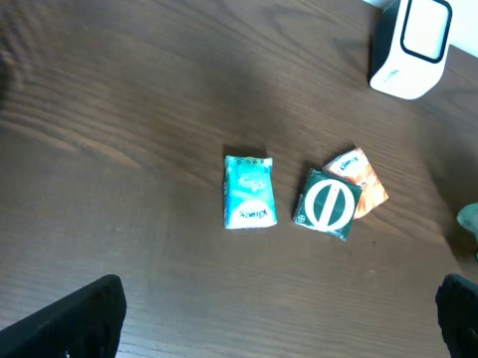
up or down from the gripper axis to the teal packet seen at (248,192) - Down.
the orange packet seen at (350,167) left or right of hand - Right.
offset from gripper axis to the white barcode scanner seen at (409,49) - 16.9 cm right, 4.1 cm up.
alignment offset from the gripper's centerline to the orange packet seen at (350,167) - 8.5 cm right, 8.6 cm down.
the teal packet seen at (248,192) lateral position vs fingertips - 3.1 cm left.
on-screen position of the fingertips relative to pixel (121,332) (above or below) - Above.
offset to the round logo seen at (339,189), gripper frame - 6.7 cm right, 9.6 cm down, 24.8 cm forward.
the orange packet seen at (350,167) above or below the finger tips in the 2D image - Above.
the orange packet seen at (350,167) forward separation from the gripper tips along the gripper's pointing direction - 28.5 cm.
